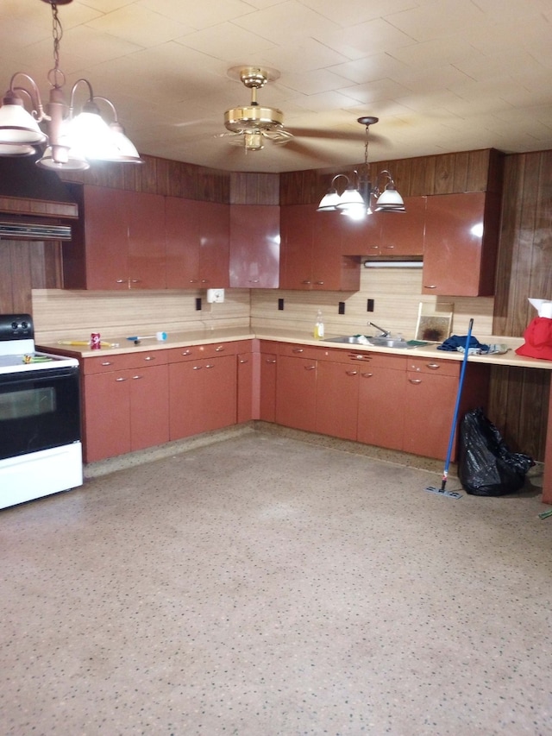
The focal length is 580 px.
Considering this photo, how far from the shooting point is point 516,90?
303 cm

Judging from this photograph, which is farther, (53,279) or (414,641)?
(53,279)

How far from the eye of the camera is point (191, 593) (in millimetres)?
2797

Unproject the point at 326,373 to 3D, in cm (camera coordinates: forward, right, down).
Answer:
(502, 43, 4)

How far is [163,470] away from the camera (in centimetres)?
450

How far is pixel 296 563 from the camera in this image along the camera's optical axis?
10.2 feet

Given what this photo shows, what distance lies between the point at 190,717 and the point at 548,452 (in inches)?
113

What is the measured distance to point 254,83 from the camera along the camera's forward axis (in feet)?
9.59

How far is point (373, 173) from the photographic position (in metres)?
4.99

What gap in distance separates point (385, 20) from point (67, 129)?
4.23ft

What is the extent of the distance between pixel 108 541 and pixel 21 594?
0.61m

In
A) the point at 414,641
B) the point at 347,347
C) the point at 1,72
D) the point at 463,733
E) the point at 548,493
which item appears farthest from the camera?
the point at 347,347

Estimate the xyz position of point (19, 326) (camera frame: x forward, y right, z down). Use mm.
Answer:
(4195, -1845, -298)

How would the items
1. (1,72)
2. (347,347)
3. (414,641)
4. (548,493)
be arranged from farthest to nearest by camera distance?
(347,347)
(548,493)
(1,72)
(414,641)

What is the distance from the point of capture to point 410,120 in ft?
12.0

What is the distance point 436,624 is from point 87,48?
299cm

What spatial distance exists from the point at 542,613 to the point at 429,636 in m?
0.59

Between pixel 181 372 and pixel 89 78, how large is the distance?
2.41 m

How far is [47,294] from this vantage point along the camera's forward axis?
4.49 m

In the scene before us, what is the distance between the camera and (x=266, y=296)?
20.3 feet

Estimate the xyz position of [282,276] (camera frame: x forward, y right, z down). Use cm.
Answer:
(568, 6, -89)

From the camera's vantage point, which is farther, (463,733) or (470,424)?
(470,424)

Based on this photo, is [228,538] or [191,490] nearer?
[228,538]
